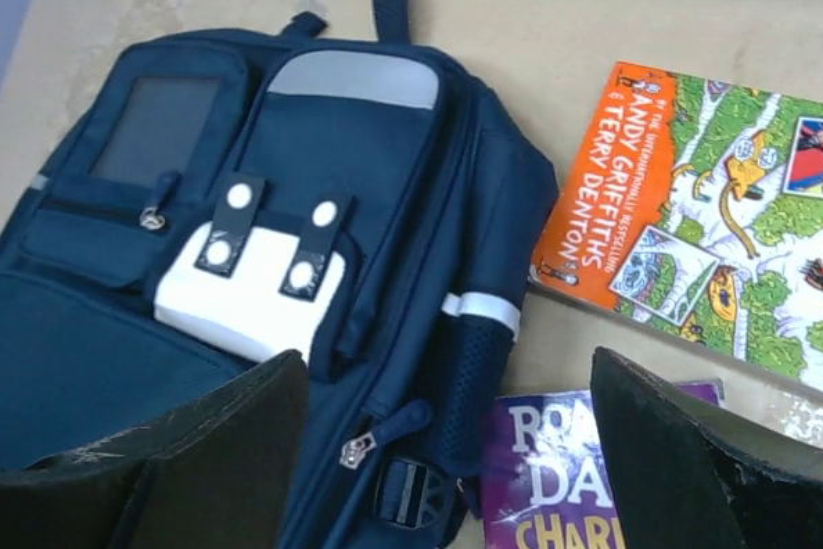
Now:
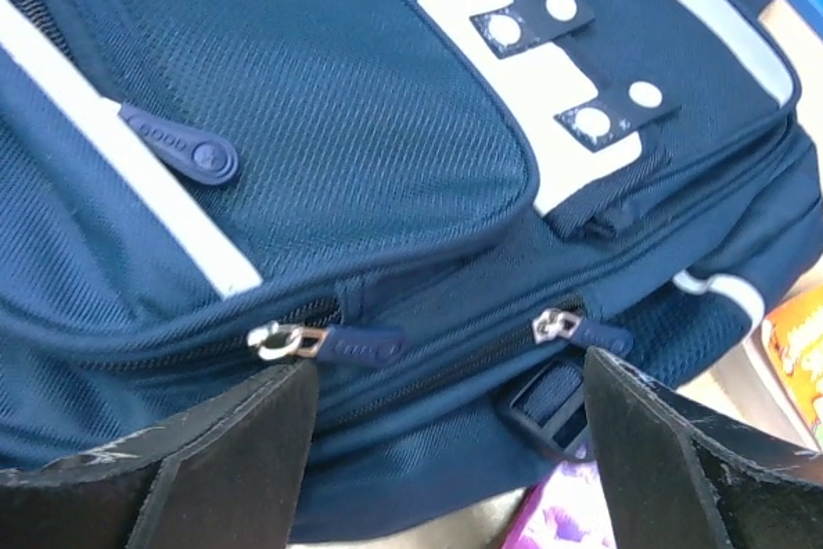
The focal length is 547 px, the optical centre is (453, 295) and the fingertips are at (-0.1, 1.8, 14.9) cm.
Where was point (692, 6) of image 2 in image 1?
[326, 90]
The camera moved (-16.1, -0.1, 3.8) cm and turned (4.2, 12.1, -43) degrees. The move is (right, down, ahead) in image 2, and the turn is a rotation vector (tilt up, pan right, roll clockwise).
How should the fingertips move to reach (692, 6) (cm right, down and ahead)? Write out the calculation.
Same point in image 1: (326, 90)
Lens distortion: small
Corrected for the turn = (326, 90) rotated by (-4.2, -12.1, 43) degrees = (381, 51)
Shift in x = 381 - 692 = -311 px
Pixels from centre = 381 - 453 = -72 px
Depth = (focal length × move right - pixels from centre × move ahead) / shift = (547 × (-16.1) - (-72) × 3.8) / (-311) = (-8806.7 - (-273.6)) / (-311) = -8533.1 / (-311) = 27.4 cm
Right of the camera ≈ 12.2 cm
Down from the camera ≈ -14.7 cm
From the fingertips = (right, down, depth) - fingertips = (12.2, -14.7, 27.4) - (-0.1, 1.8, 14.9) = (12.3, -16.5, 12.5) cm
Would the fingertips close on that exact spot? no
